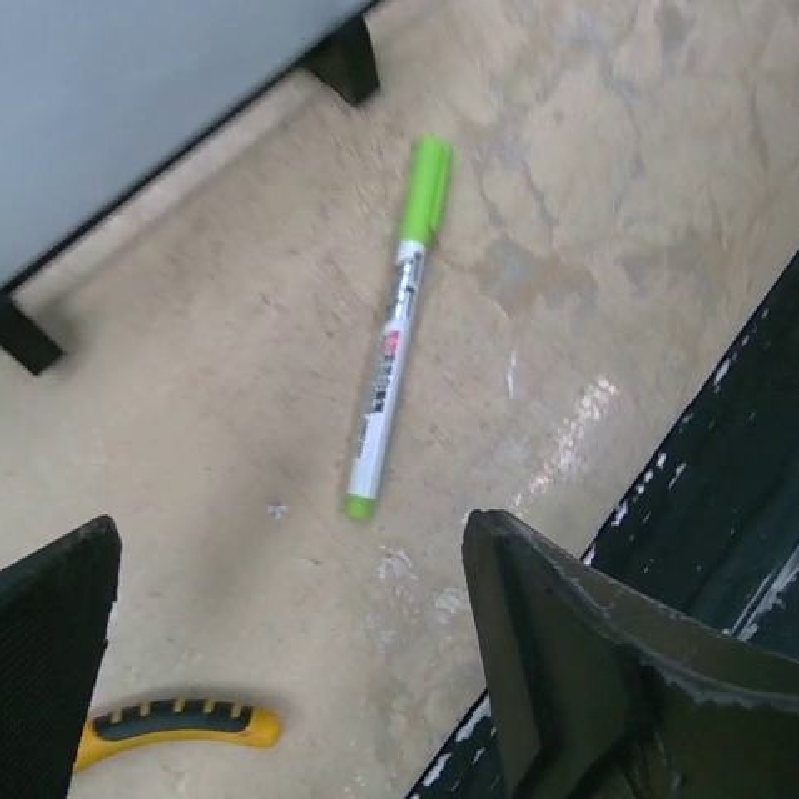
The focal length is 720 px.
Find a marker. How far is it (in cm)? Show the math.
Position in the image: (395, 343)
Edge pixels: (360, 520), (437, 140)
Size in the image = √((437 − 360)² + (520 − 140)²) = 388 px
True size ≈ 13.9 cm
Distance = focal length × true size / size in the image = 720 × 13.9 / 388 = 25.8 cm
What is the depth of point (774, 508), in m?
0.266
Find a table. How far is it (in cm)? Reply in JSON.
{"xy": [175, 416], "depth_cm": 25.1}
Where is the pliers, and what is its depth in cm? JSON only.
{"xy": [175, 724], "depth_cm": 22.7}
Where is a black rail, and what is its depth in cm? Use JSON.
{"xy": [758, 500], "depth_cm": 26.6}
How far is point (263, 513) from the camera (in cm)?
25.1
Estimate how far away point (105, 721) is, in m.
0.114
